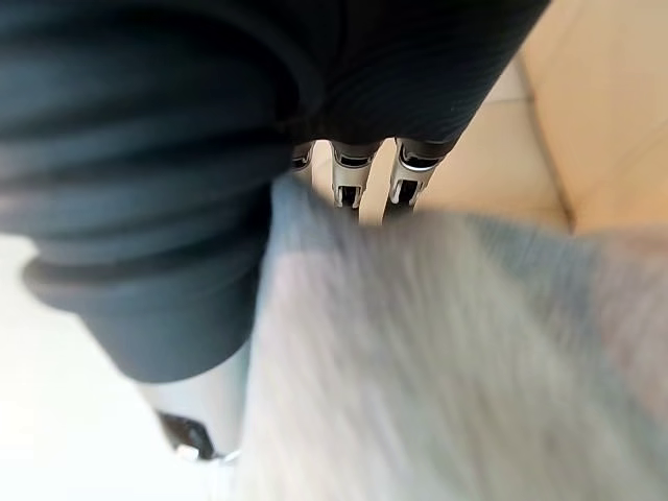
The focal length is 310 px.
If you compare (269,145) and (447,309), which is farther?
(447,309)

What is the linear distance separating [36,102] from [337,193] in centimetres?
11.6

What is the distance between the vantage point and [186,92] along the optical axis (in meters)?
0.04

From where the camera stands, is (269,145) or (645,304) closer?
(269,145)

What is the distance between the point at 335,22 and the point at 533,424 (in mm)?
92

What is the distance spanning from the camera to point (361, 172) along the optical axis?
0.13 metres

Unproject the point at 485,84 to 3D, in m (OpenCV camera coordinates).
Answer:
(0.031, -0.035, 0.061)

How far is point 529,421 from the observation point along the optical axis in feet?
0.25

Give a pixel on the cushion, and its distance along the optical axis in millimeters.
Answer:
(438, 356), 62 millimeters

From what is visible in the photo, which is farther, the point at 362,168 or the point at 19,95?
the point at 362,168

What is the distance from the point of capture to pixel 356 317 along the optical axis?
63 mm

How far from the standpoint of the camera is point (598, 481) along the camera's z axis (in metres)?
0.07

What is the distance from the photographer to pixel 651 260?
0.324 ft

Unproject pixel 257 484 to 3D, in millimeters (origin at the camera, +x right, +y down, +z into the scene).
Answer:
(-12, 40, 58)

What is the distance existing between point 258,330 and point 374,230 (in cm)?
3.4

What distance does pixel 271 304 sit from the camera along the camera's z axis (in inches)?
2.58

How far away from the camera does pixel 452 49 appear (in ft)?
0.17

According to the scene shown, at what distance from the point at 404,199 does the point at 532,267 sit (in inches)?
2.60
